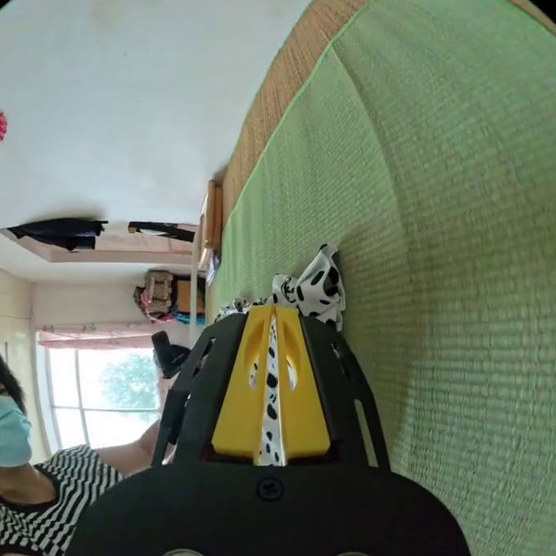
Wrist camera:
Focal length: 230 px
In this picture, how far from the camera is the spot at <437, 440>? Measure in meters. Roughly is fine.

roughly 0.12 m

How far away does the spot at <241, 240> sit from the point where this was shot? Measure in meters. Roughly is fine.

roughly 0.71 m

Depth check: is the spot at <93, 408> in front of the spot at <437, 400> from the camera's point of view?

no

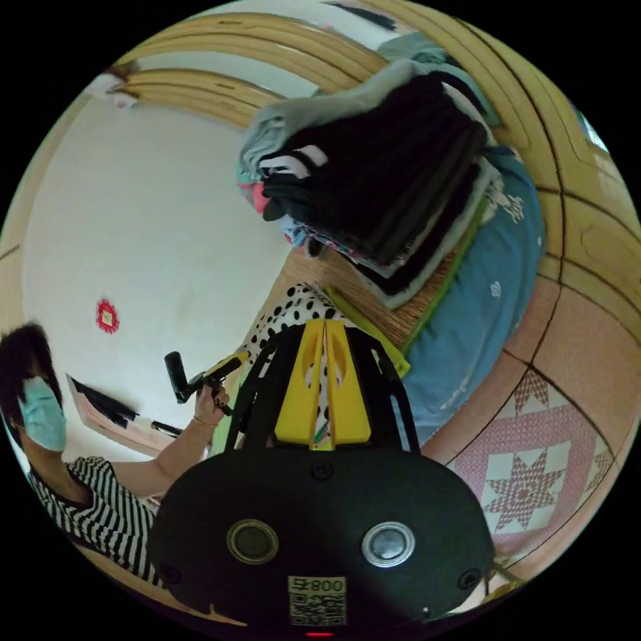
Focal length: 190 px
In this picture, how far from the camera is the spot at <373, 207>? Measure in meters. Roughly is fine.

roughly 0.21 m

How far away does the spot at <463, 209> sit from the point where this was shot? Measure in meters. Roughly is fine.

roughly 0.23 m

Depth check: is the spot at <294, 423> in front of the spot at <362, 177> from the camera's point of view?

yes

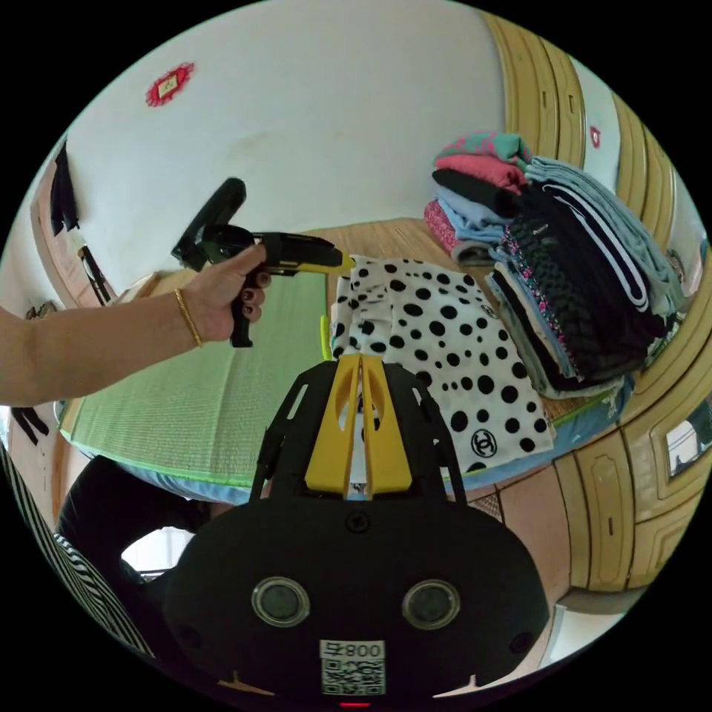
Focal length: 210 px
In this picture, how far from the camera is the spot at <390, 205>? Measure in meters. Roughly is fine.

roughly 0.76 m

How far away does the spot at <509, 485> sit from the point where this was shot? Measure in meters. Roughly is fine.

roughly 0.67 m

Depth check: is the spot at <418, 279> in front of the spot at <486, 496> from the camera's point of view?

yes

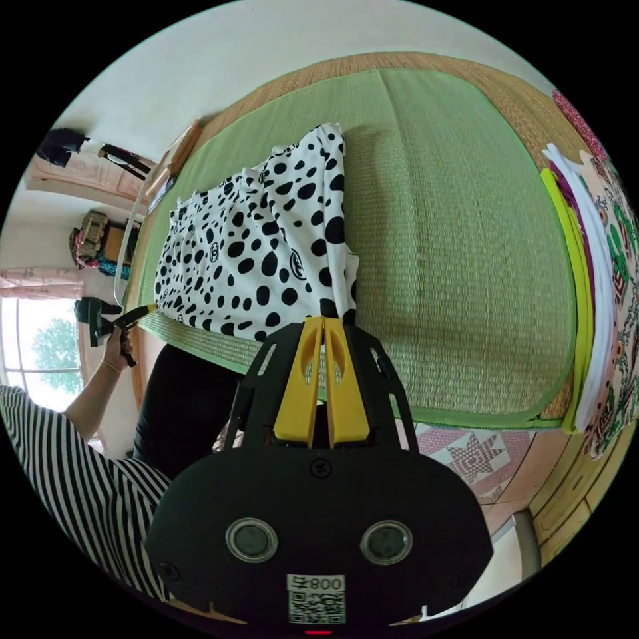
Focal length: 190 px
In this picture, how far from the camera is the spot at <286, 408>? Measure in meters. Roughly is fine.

roughly 0.07 m

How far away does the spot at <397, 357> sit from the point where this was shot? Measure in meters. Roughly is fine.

roughly 0.19 m

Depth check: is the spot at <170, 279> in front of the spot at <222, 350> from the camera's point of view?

no

